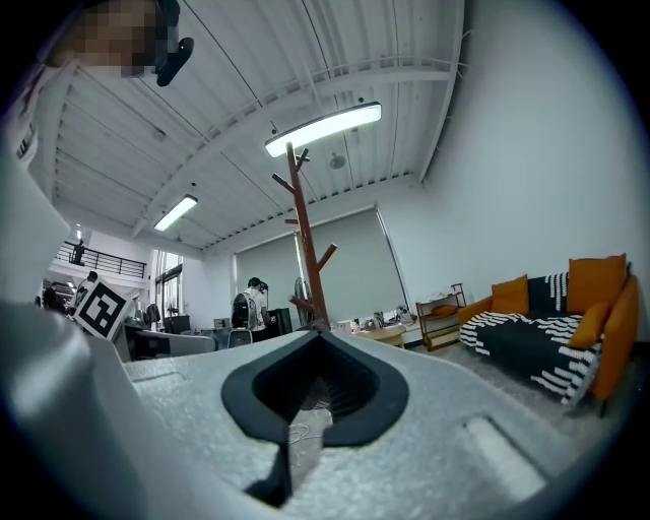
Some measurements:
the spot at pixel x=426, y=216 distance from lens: 2.38 m
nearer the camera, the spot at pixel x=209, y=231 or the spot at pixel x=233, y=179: the spot at pixel x=233, y=179
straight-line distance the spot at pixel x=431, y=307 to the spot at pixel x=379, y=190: 2.22 m
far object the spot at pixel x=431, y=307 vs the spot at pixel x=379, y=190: the spot at pixel x=379, y=190
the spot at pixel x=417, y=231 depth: 2.39 m
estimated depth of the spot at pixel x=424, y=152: 1.91 m
